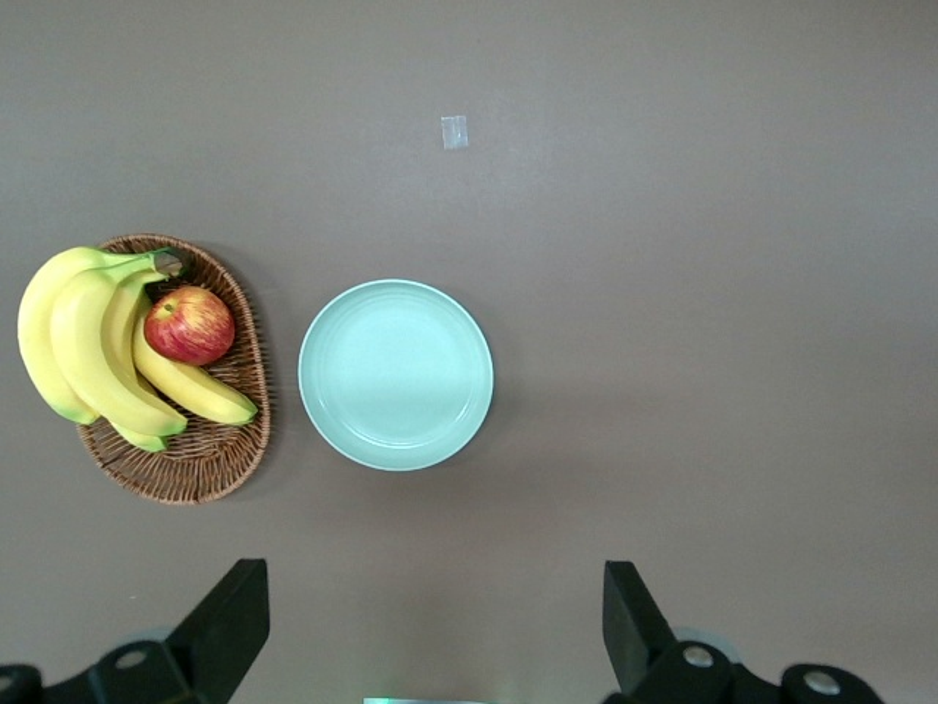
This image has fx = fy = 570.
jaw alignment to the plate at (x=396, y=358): left 7.1 cm, up 2.4 cm
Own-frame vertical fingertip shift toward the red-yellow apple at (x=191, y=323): up
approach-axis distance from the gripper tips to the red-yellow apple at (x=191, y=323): 36.5 cm
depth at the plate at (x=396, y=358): 59.1 cm
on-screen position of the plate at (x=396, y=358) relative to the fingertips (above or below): above
